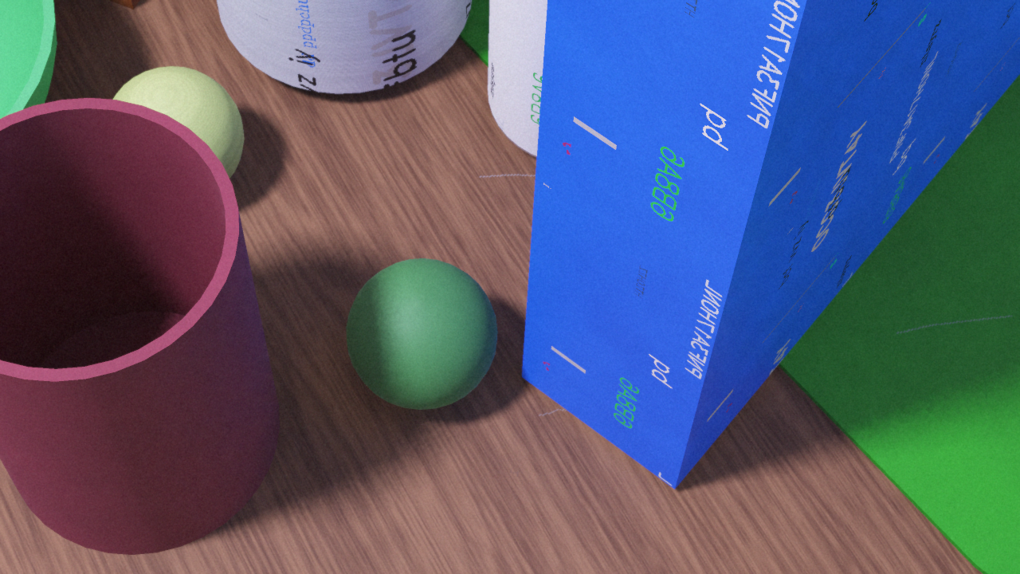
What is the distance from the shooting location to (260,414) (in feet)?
1.473

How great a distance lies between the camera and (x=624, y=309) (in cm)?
41.7

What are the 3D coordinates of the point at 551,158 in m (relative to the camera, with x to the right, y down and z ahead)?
(0.009, -0.029, 0.389)

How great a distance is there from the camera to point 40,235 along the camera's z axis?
1.458ft

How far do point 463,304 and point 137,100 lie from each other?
11.1cm

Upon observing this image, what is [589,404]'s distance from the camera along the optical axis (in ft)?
1.542

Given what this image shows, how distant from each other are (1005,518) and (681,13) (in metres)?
0.215

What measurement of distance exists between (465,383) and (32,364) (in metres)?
0.120

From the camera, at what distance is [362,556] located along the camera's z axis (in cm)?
46.3

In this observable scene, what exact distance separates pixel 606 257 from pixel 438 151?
13.5 cm

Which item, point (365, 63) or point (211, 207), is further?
point (365, 63)

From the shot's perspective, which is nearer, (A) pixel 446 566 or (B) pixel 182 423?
(B) pixel 182 423

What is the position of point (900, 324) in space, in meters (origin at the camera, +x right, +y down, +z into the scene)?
(0.111, 0.011, 0.500)

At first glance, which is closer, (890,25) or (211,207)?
(890,25)

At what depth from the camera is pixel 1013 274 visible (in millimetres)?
509

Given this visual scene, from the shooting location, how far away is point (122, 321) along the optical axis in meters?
0.491

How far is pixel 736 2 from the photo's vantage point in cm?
30.5

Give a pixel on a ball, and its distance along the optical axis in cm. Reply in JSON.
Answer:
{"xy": [421, 334], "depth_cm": 45.3}
